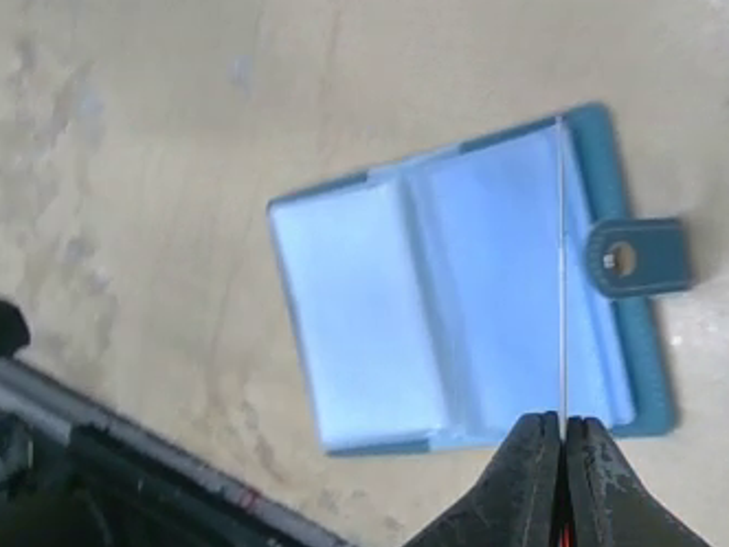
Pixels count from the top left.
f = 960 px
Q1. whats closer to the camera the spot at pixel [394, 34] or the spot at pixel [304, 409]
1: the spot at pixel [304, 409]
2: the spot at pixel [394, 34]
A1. 2

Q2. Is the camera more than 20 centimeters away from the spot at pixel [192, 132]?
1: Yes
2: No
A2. 1

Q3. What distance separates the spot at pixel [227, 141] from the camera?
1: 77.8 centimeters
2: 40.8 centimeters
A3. 2

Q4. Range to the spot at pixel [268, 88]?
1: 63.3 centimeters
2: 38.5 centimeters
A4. 2

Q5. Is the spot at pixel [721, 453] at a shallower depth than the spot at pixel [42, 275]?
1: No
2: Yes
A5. 2

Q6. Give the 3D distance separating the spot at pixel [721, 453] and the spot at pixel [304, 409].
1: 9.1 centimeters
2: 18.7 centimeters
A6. 2

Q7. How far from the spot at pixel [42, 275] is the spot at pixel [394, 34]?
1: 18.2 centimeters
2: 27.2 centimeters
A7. 2

